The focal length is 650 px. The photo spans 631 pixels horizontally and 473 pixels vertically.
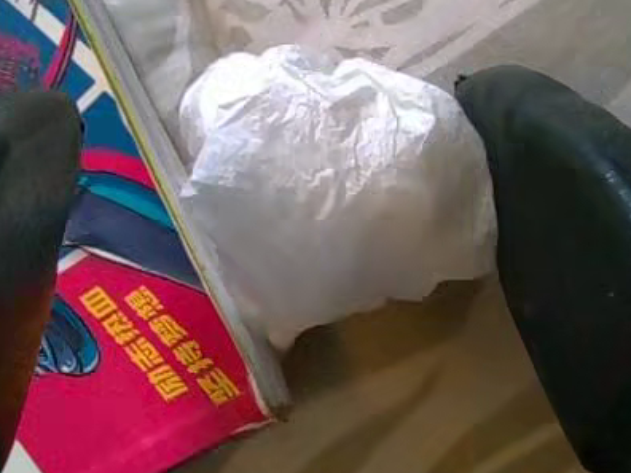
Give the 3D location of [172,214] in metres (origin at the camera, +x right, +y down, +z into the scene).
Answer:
(-0.025, -0.004, 0.112)

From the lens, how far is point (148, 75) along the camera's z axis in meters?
0.121

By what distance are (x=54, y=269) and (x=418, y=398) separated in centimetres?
6.2

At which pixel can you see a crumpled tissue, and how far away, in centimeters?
[333,185], 8.5 centimeters

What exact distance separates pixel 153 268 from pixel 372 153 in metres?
0.050

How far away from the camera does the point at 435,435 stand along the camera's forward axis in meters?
0.114

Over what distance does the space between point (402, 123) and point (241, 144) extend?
0.021 meters

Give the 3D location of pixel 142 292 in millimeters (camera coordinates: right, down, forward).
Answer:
(-31, 10, 115)

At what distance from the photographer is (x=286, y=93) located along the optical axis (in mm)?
84

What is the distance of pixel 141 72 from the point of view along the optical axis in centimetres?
12.2

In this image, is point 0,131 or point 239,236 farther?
point 239,236

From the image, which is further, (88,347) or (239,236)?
(88,347)

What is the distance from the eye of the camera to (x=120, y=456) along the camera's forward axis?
0.377 feet

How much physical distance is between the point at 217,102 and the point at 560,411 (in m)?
0.059

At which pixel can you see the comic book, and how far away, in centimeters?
[133, 242], 11.5 centimeters

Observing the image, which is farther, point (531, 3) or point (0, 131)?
point (531, 3)

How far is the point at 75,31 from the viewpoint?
4.81 inches

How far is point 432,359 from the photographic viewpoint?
109 millimetres

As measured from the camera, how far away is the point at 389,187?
84mm
